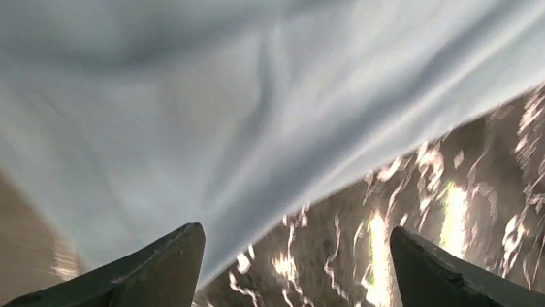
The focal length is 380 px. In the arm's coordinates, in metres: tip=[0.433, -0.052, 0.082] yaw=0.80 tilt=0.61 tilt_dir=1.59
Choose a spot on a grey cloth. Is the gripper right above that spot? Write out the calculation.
Grey cloth: pixel (176, 86)
Going straight down, the gripper lands at: (244, 174)
Gap right in the image ≈ -0.030 m
Gap up in the image ≈ 0.048 m
Image right, in the arm's axes = (cos(yaw), sin(yaw)) = (cos(0.80), sin(0.80)) = (0.697, 0.717)
Image up, in the arm's axes = (-sin(yaw), cos(yaw)) = (-0.717, 0.697)
Move = gap right × image right + gap up × image up = -0.030 × (0.697, 0.717) + 0.048 × (-0.717, 0.697) = (-0.055, 0.012) m
Target = tip + move = (0.433, -0.052) + (-0.055, 0.012) = (0.378, -0.040) m
Distance to move = √((-0.055)² + 0.012²) = 0.056 m
Lined up (within 0.02 m)? 0.056 ≥ 0.02, so no
